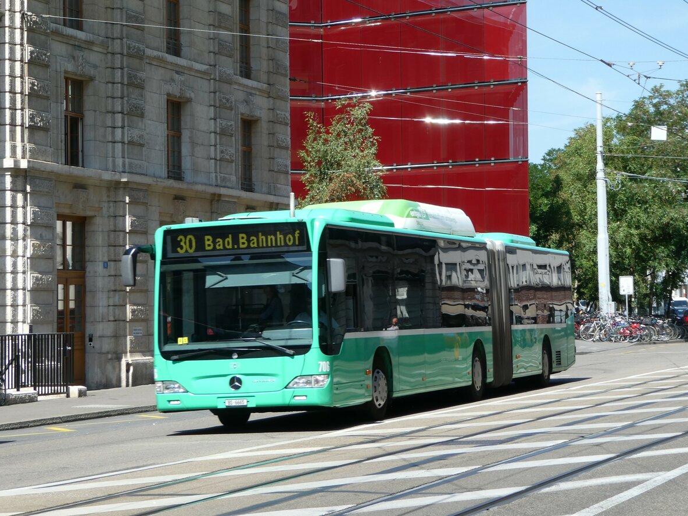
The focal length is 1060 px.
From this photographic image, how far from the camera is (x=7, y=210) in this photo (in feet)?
75.8

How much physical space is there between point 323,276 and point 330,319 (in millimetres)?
575

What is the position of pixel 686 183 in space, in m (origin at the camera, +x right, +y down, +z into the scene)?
(16.69, -3.61, 51.68)

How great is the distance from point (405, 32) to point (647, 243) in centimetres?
1570

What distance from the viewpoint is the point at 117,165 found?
26.1m

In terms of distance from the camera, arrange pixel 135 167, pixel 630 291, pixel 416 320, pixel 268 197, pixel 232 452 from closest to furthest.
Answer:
pixel 232 452
pixel 416 320
pixel 135 167
pixel 268 197
pixel 630 291

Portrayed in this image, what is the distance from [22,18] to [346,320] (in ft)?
42.5

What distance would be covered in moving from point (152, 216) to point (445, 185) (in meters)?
23.6

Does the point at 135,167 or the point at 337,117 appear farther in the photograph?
the point at 337,117

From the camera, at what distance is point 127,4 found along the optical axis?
87.6 ft

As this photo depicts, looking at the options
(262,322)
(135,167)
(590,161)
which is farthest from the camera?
(590,161)

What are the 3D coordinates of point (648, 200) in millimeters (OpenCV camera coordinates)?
(14652, -2757, 51086)

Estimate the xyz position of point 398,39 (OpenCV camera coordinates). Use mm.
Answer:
(2529, -10156, 49374)

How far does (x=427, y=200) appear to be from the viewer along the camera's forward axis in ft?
160

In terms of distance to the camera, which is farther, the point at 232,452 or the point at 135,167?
the point at 135,167

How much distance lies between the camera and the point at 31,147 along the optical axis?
77.1 feet

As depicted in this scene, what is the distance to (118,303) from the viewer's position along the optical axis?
26.1 metres

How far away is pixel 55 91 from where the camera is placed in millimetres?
24644

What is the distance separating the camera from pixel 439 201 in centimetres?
4859

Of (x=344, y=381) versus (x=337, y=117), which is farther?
(x=337, y=117)

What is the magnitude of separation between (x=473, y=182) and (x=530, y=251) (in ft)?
84.3

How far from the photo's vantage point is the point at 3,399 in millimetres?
20847

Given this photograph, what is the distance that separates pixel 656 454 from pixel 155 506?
201 inches
